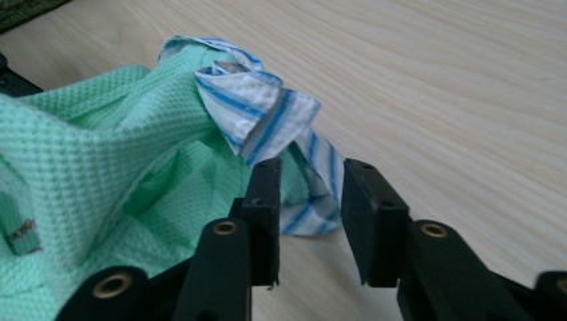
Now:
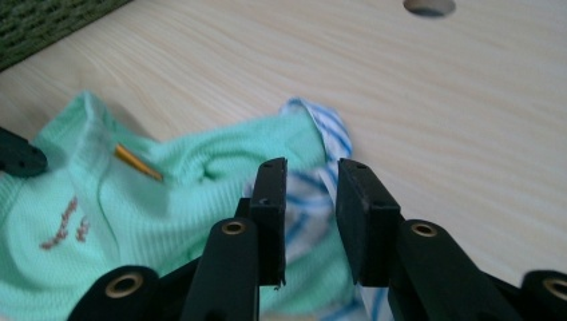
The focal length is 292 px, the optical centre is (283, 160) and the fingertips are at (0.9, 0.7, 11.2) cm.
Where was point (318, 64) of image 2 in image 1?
[416, 32]
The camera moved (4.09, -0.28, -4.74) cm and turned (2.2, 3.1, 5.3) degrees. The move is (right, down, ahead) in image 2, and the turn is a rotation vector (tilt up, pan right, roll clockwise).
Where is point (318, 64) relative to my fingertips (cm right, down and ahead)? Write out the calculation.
In image 1: (416, 32)
Lens distortion: small
Without the rotation = (416, 32) rotated by (-2.2, -3.1, -5.3) degrees = (384, 37)
Parallax in x = 384 - 318 = 66 px
Pixels from centre = 384 - 283 = 101 px
Depth = (focal length * move right - pixels from centre * move ahead) / parallax = (292 * 4.09 - 101 * (-4.74)) / 66 = (1194.28 - (-478.74)) / 66 = 1673.02 / 66 = 25.3 cm
Right of the camera = (x - centre x) * depth / focal length = (318 - 283) * 25.3 / 292 = 3.0 cm
Down from the camera = (y - centre y) * depth / focal length = (64 - 160) * 25.3 / 292 = -8.3 cm
Offset = (right, down, depth) - fingertips = (3.0, -8.3, 25.3) - (0.9, 0.7, 11.2) = (2.1, -9.0, 14.1) cm
Between the fingers? no
